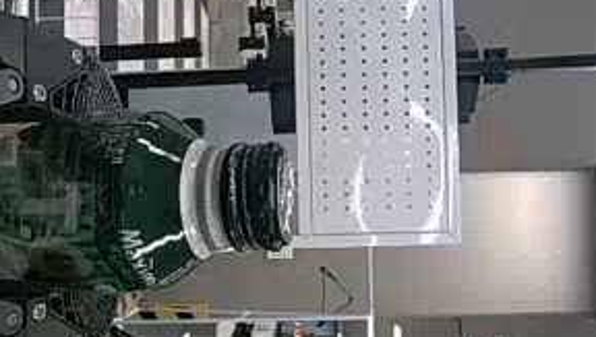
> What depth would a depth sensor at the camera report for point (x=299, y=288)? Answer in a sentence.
Point (x=299, y=288) sits 2.1 m from the camera.
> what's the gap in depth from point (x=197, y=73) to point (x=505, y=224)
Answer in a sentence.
The range offset of point (x=505, y=224) beyond point (x=197, y=73) is 0.7 m.
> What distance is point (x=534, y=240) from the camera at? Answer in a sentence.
From where the picture was taken, point (x=534, y=240) is about 2.1 m away.
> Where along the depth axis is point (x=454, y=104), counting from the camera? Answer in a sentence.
The picture puts point (x=454, y=104) at a depth of 0.5 m.
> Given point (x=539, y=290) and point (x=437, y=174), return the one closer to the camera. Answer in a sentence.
In the comparison between point (x=539, y=290) and point (x=437, y=174), the closer to the camera is point (x=437, y=174).
